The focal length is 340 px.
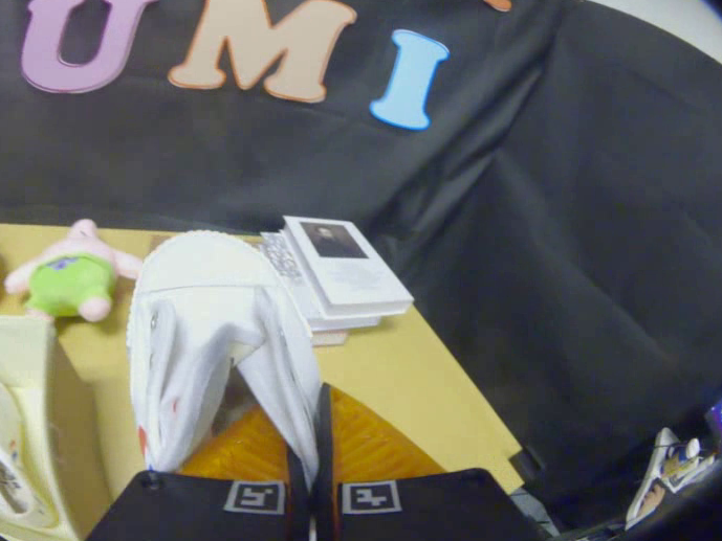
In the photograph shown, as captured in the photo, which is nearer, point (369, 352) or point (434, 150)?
point (369, 352)

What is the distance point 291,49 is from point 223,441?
2.646ft

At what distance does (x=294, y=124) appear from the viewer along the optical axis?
0.74m

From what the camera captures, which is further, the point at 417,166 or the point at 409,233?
the point at 409,233

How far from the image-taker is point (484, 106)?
35.00 inches

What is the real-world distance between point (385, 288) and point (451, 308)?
740mm

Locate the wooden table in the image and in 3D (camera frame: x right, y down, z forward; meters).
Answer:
[415, 391], at (0.098, 0.237, 0.549)

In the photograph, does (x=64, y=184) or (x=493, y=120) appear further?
(x=493, y=120)

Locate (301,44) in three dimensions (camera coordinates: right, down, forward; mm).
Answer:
(-113, -575, 595)

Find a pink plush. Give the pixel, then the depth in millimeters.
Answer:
(74, 274), 340 millimeters

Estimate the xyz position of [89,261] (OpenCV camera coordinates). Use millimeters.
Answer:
(-368, -11, 363)

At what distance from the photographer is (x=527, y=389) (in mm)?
967

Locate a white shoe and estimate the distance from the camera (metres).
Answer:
(211, 339), 0.104 metres

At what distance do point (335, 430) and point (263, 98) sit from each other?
777 mm

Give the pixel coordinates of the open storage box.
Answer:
(43, 412)

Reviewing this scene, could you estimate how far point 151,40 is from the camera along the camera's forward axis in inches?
17.12

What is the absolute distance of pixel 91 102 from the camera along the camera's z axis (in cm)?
46.2

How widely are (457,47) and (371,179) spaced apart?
20.73 inches

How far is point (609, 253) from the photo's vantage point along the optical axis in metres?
0.80

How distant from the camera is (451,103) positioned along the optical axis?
861 mm

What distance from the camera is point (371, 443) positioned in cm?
9.5
